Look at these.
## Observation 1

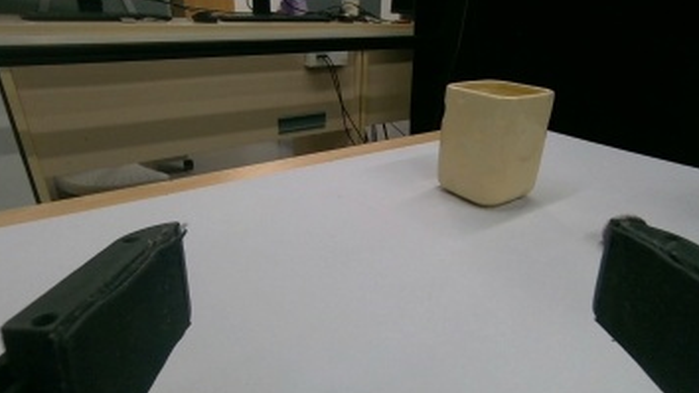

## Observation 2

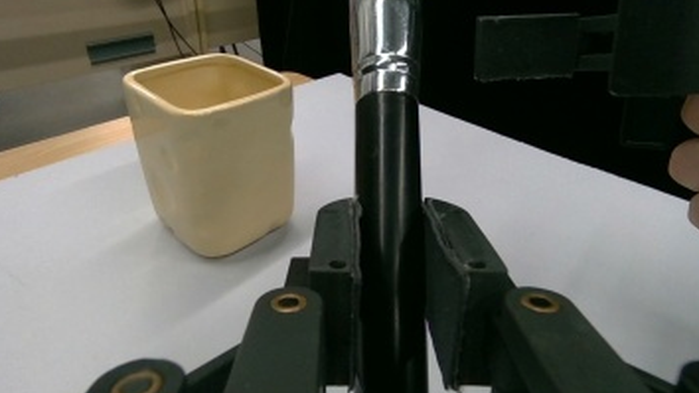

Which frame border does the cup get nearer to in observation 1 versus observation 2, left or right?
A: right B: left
A
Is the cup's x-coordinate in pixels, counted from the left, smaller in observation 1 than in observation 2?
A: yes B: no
B
